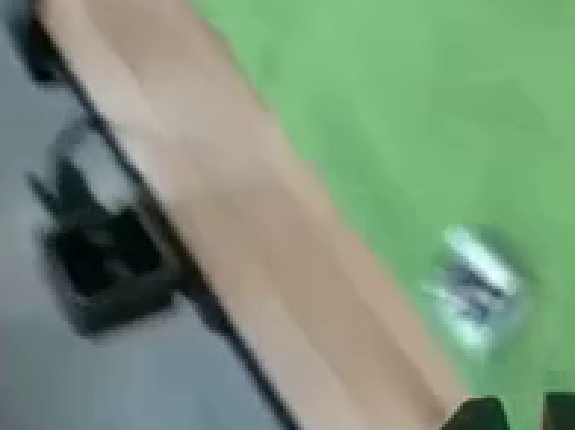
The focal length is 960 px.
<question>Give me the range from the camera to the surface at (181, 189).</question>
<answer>40.8 centimetres</answer>
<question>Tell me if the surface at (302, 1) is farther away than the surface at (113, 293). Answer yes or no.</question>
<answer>No</answer>
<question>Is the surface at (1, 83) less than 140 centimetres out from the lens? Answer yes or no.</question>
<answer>Yes</answer>
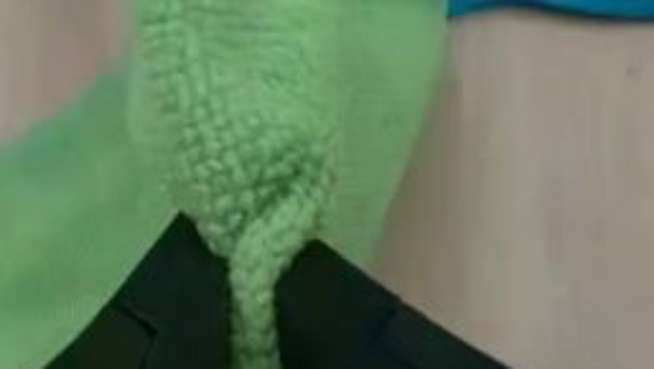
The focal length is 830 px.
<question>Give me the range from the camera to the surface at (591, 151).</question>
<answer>20.1 centimetres</answer>
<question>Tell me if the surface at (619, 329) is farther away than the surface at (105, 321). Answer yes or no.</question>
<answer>Yes</answer>
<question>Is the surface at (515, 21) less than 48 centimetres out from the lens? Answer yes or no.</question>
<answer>Yes</answer>
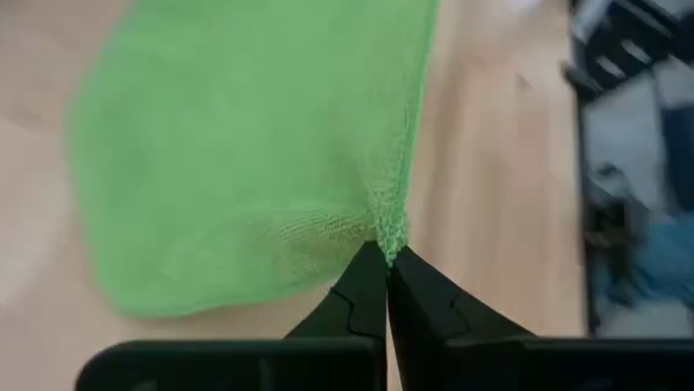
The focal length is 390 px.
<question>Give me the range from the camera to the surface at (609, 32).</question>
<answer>63.0 centimetres</answer>
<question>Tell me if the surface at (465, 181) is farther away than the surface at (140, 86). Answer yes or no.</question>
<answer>Yes</answer>
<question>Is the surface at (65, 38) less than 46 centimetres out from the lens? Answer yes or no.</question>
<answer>Yes</answer>
